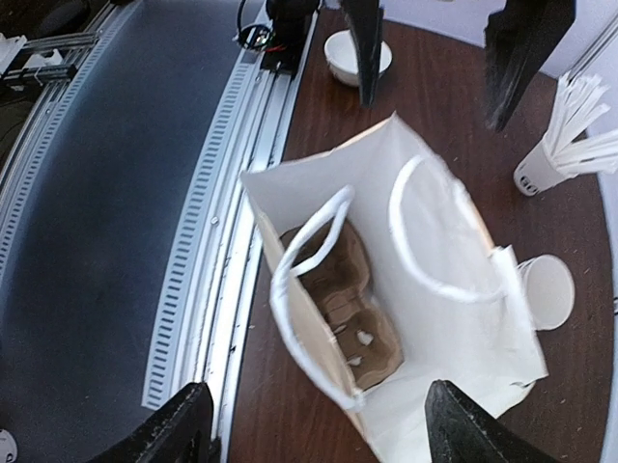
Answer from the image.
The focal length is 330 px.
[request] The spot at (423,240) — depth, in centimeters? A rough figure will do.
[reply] From the viewpoint of this photo, the spot at (423,240) is 26 centimeters away.
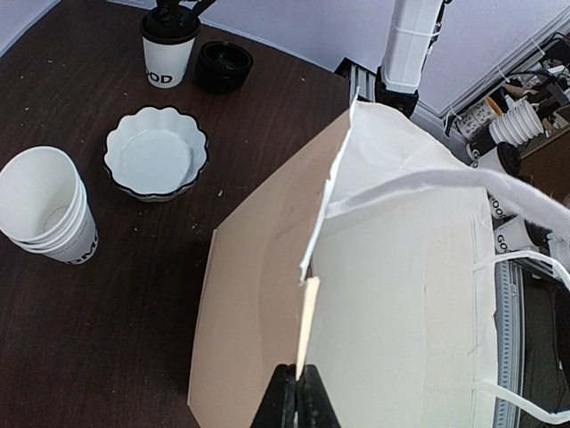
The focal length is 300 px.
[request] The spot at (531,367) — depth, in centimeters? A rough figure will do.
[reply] From the viewpoint of this photo, the spot at (531,367) is 55 centimeters away.
